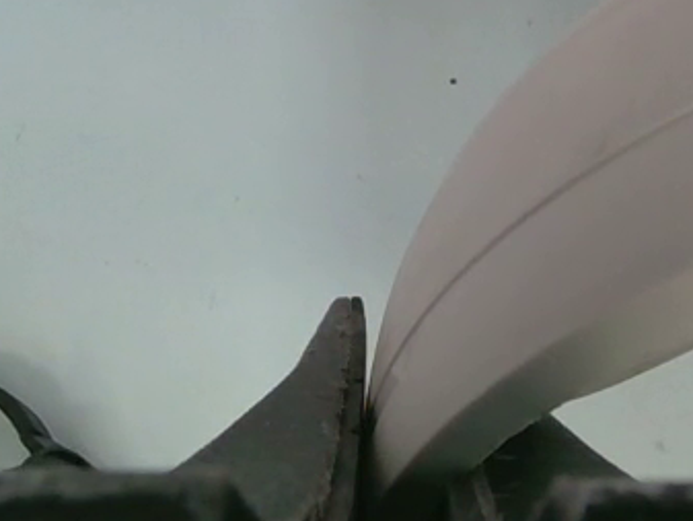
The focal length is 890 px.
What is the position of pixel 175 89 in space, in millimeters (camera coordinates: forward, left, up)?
(589, 111, 113)

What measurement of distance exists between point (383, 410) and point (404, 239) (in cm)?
44.4

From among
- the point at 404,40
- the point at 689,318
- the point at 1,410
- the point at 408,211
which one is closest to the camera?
the point at 689,318

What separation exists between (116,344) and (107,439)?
0.176ft

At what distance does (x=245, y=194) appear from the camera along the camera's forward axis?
0.552 m

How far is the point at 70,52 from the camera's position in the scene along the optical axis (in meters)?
0.606

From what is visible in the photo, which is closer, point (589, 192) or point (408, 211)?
point (589, 192)

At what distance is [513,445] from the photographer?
0.286 feet

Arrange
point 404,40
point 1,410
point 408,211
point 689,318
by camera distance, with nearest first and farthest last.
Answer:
point 689,318 < point 1,410 < point 408,211 < point 404,40

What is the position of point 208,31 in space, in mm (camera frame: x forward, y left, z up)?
(609, 93, 157)

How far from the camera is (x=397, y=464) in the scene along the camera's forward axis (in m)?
0.083

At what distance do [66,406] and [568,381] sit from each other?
0.469 metres

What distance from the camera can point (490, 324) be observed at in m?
0.077

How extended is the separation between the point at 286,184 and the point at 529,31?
0.200 m

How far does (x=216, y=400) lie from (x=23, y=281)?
5.51 inches

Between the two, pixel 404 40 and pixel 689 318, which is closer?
pixel 689 318

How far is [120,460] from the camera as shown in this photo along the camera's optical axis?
0.488m

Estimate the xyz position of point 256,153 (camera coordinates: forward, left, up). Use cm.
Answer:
(56.5, 5.6, 6.8)

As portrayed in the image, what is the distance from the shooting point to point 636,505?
0.111 feet

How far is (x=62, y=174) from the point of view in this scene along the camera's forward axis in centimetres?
56.6

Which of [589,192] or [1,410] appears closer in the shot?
[589,192]

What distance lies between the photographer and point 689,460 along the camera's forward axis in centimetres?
46.9

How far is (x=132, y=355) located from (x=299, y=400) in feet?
1.406
